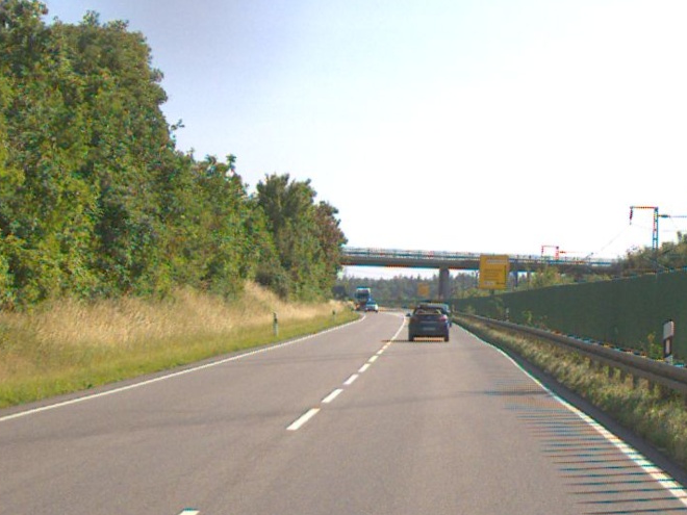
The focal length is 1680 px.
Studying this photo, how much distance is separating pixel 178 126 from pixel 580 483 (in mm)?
60512

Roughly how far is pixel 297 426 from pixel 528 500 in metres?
8.28

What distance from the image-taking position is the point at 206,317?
228ft

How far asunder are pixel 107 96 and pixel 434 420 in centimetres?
3395

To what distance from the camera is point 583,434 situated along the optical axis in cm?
1956

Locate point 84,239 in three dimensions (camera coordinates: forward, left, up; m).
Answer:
(50.78, 7.64, 0.49)

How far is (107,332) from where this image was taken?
153ft

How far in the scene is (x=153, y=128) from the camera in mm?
59513

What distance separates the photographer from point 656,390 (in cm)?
2607

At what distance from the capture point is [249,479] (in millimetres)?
14505

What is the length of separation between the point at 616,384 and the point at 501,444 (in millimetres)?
12056

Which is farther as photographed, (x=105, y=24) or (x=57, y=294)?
(x=105, y=24)

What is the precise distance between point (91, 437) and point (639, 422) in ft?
21.7

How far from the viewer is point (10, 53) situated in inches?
1624

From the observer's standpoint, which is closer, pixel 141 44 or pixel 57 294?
pixel 57 294

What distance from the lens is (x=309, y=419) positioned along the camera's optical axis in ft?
72.1

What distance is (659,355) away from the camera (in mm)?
24517

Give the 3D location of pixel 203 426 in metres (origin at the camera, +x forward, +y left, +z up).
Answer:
(20.82, 1.71, -1.97)

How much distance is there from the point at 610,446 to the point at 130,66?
45127mm

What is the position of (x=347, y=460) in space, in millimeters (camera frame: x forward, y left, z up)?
(16221, -42, -1865)
